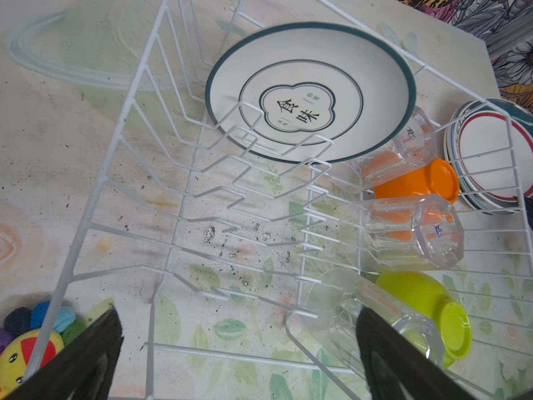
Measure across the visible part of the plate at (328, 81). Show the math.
Real span ~ 16.8 cm
Edge pixels: (205, 95), (415, 89)
Span in the image = sqrt((415 - 205)**2 + (95 - 89)**2) = 210 px
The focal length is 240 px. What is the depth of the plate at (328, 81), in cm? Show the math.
Depth = focal length * real span / span in the image = 240 * 16.8 / 210 = 19.2 cm
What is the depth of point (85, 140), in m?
0.24
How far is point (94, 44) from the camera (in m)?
0.27
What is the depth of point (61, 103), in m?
0.24
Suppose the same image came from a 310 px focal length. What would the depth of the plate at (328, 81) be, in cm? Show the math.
Depth = focal length * real span / span in the image = 310 * 16.8 / 210 = 24.8 cm
